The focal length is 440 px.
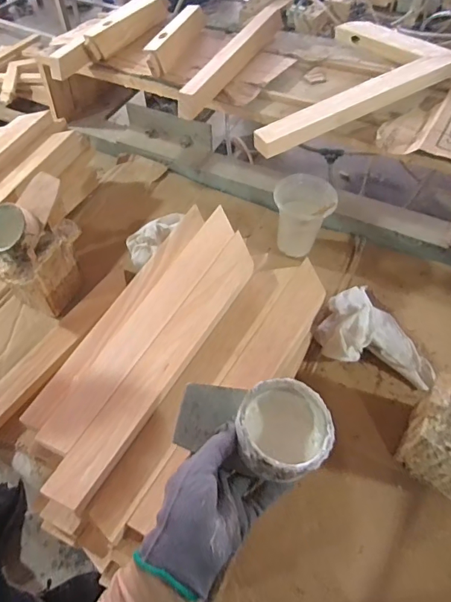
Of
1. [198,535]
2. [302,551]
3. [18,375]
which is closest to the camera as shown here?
[198,535]

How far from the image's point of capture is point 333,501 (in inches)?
26.81

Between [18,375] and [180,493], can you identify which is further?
[18,375]

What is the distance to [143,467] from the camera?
536 mm

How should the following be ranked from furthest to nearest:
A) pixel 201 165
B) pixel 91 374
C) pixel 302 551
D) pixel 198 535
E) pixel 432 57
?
pixel 201 165 → pixel 432 57 → pixel 302 551 → pixel 91 374 → pixel 198 535

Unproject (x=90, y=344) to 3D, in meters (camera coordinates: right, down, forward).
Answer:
(-0.192, 0.057, 0.604)

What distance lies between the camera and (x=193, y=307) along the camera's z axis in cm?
61.1

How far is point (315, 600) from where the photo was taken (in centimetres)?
62.8

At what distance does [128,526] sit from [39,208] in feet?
1.714

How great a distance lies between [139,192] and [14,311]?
405 millimetres

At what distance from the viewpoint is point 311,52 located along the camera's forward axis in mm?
937

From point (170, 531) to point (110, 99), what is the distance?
1.199m

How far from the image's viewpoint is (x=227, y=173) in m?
1.039

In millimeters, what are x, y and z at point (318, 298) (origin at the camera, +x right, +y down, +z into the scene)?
(134, -9, 690)

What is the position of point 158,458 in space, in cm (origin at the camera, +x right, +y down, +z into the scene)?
(-8.4, 18.3, 54.0)

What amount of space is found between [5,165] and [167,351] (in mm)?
568

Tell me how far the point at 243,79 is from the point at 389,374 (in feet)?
2.070

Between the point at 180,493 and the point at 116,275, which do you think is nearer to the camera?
the point at 180,493

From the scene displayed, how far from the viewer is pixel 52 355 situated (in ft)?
2.503

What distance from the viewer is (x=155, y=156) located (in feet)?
3.603

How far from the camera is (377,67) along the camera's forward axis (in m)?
0.892

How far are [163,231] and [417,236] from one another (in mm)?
515
